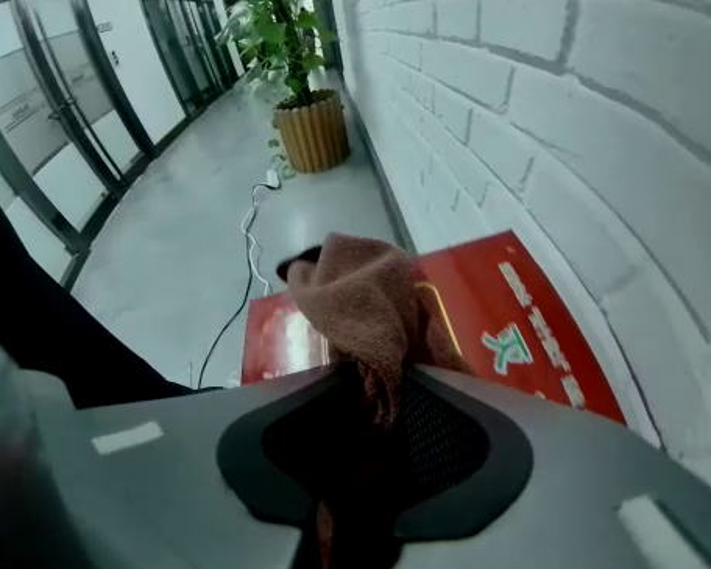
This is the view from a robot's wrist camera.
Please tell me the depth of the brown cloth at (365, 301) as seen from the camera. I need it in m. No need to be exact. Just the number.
0.11
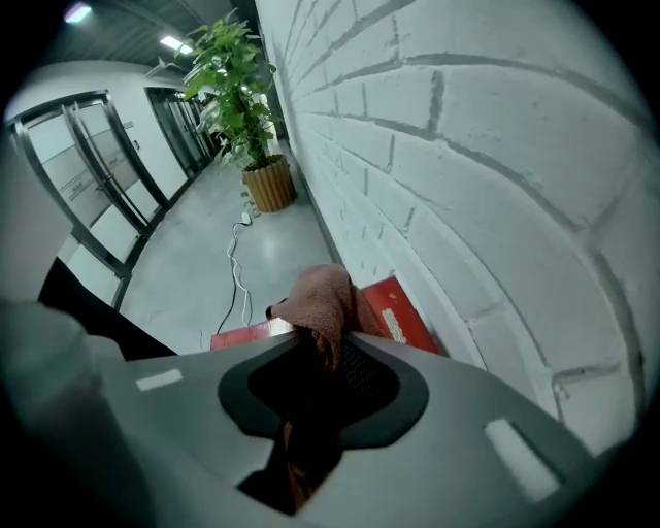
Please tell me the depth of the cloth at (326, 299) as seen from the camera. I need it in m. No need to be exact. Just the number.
0.10
